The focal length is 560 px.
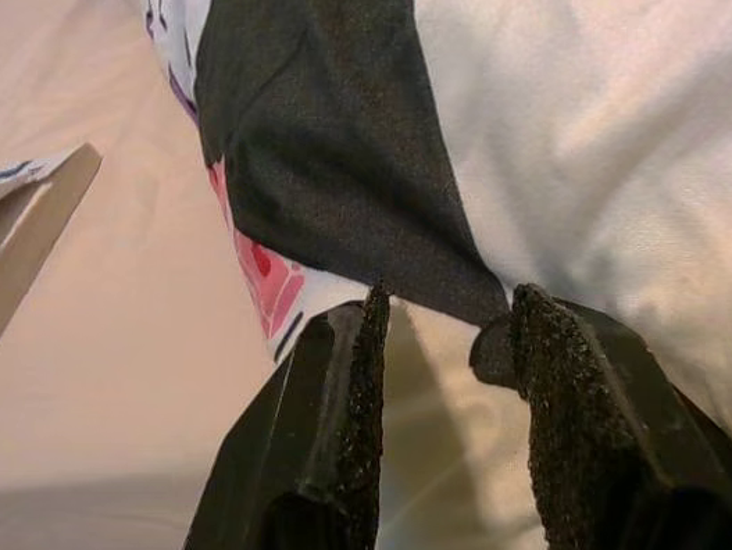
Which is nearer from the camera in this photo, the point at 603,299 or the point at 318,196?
the point at 603,299

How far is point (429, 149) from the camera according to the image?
10.5 centimetres

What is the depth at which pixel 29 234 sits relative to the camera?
28.8 centimetres

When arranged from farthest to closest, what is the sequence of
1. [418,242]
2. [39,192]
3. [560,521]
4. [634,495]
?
[39,192] → [418,242] → [560,521] → [634,495]

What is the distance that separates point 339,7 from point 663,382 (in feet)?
0.293

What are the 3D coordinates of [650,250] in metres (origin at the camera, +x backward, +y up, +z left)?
(-0.080, 0.003, -0.041)

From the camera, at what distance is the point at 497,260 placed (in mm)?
103

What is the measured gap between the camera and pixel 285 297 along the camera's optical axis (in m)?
0.131

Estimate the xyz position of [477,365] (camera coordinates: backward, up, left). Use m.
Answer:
(-0.107, -0.017, -0.021)

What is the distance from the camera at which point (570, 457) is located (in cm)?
7.6

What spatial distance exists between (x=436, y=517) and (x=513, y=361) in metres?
0.031

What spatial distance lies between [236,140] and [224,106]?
1.4cm

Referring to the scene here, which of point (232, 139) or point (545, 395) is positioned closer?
point (545, 395)

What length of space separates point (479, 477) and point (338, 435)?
4.1cm

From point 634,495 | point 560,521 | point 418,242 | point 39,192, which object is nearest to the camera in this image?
point 634,495

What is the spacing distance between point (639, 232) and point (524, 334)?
1.14 inches

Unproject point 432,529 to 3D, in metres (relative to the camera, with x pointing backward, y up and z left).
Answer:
(-0.095, -0.043, -0.011)

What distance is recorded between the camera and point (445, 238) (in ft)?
0.361

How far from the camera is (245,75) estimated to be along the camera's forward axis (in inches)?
5.32

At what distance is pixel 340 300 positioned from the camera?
11.9 centimetres

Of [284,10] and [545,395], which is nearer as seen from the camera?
[545,395]

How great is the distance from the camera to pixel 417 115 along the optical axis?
0.106 m

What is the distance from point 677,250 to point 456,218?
4.0cm
